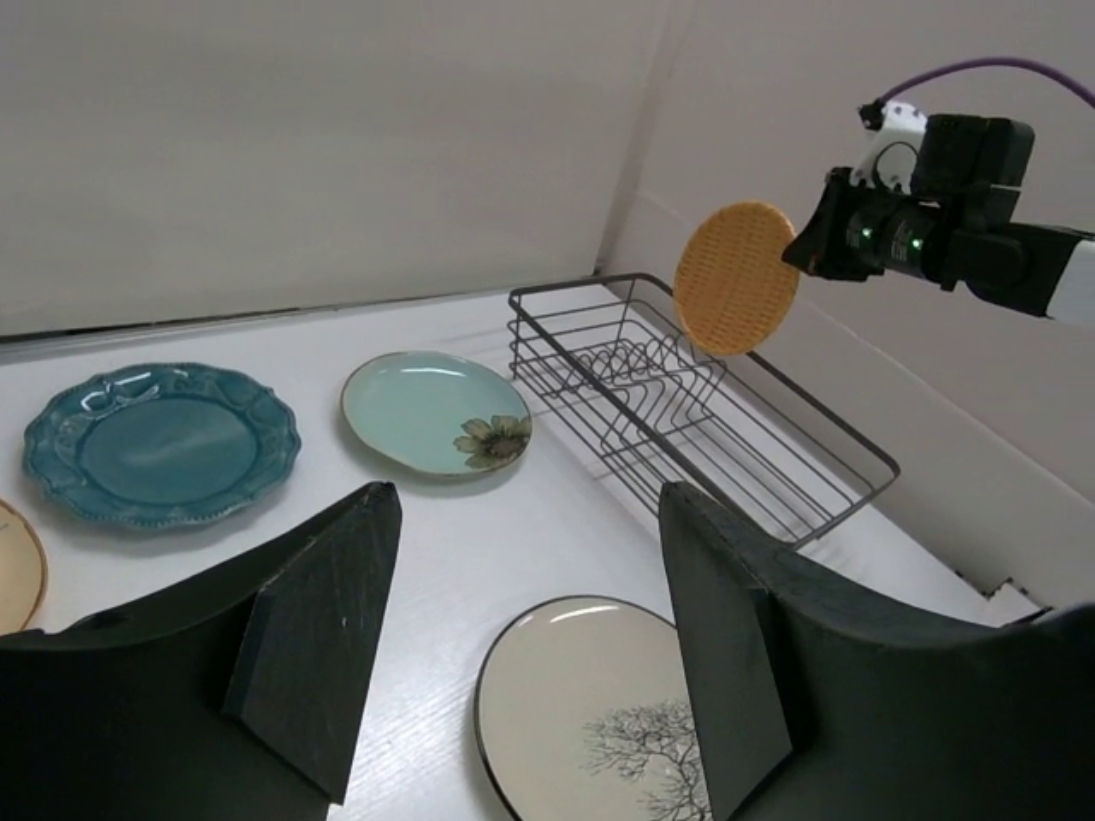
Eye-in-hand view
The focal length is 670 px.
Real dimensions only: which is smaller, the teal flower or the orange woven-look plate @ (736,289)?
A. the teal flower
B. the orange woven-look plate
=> A
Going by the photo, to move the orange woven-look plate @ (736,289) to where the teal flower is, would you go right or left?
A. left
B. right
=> A
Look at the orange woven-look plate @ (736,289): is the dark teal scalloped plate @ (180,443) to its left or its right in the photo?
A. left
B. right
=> A
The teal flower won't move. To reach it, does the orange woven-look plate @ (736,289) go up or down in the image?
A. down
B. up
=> A
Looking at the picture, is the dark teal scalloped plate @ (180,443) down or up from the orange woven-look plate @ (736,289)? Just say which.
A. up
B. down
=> B
